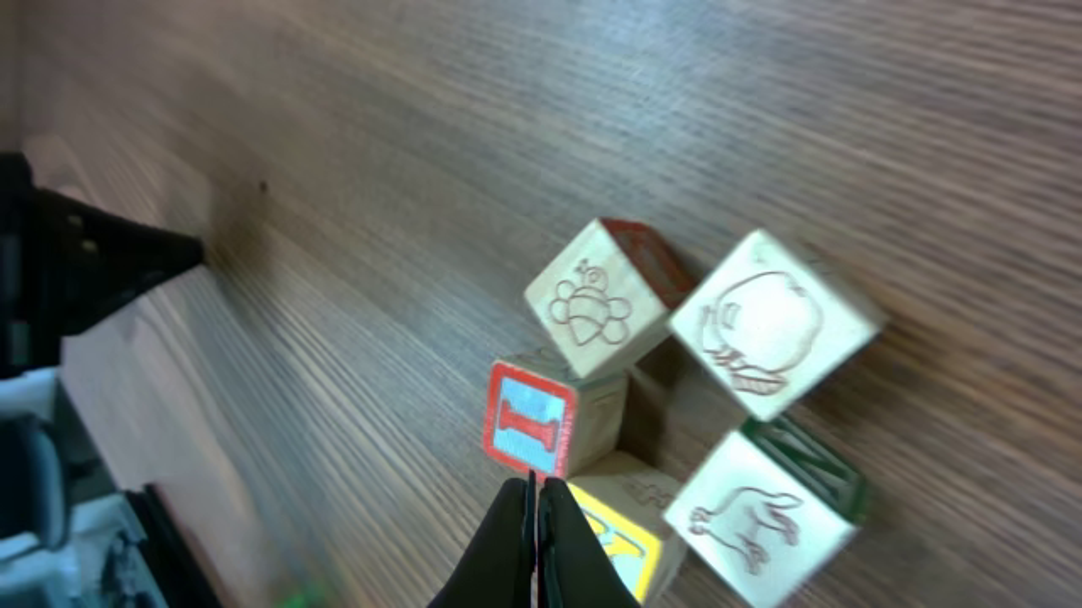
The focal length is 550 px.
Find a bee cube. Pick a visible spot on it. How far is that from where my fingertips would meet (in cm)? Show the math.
Where the fingertips would meet: pixel (534, 504), depth ≈ 9.5 cm
Bee cube: pixel (611, 287), depth ≈ 13.3 cm
Forward = object depth - fingertip depth = 13.3 - 9.5 = 3.8 cm
Right of the fingertips ≈ 1.8 cm
Down from the fingertips ≈ -3.8 cm
Straight-line distance = √(forward² + right² + down²) = √(3.8² + 1.8² + (-3.8)²) = 5.7 cm
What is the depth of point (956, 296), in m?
0.117
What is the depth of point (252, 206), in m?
0.290
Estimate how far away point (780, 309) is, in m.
0.111
